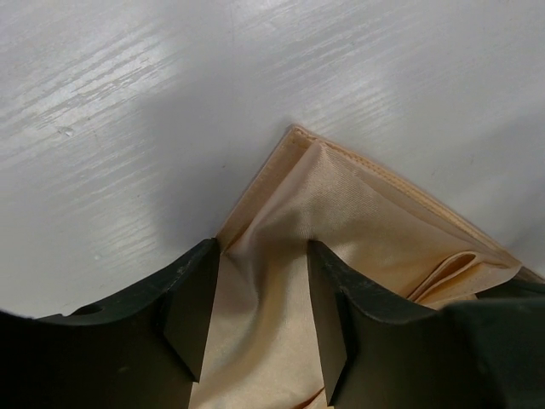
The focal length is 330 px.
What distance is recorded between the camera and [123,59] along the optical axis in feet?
0.369

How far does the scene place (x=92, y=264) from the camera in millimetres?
146

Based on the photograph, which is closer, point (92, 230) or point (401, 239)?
point (92, 230)

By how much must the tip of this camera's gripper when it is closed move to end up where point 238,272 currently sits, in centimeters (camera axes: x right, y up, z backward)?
(-1.2, -1.4, -1.2)

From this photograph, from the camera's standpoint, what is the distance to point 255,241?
0.503ft

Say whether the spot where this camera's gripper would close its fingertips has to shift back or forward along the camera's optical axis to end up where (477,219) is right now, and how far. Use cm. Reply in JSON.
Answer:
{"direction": "forward", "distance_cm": 2.9}

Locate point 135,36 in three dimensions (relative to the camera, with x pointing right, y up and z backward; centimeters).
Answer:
(-4.6, 5.8, -11.0)

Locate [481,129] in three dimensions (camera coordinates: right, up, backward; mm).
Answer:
(96, 37, -153)

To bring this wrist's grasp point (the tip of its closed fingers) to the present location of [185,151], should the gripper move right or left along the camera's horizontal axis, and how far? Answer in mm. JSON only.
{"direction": "left", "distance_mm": 29}

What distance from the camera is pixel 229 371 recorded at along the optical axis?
0.633 feet

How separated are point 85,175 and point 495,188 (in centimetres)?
19.2

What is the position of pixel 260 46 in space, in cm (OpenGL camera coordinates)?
(-0.5, 5.8, -11.9)

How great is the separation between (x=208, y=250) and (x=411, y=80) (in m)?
0.107

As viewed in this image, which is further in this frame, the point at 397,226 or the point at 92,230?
the point at 397,226

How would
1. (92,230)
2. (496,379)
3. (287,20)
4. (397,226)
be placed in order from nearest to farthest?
(496,379) < (287,20) < (92,230) < (397,226)

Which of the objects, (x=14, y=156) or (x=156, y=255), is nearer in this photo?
(x=14, y=156)

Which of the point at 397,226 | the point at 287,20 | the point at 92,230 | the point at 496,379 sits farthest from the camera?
the point at 397,226

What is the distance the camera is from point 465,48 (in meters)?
0.134

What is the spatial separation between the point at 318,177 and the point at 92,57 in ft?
0.308

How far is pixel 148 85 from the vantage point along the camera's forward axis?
4.64 inches

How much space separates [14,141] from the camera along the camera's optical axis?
0.117 m

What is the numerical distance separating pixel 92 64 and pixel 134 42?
0.016 meters

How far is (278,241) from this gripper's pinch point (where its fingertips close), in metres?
0.011

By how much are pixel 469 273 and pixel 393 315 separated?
0.143 metres

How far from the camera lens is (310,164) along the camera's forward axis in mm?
140

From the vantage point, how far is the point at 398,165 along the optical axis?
0.153m
